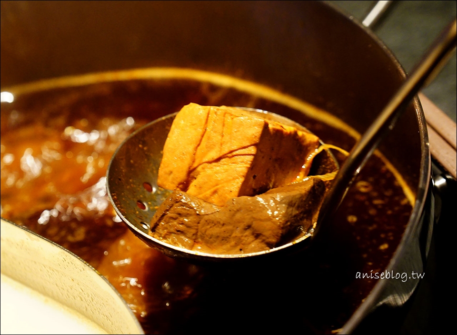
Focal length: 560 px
How far does the braised tofu block extend at its longest?
Options: 4 cm | 5 cm
Answer:
5 cm
Estimate how far from the lens the braised tofu block is.
Options: 10 cm | 19 cm
Answer:
19 cm
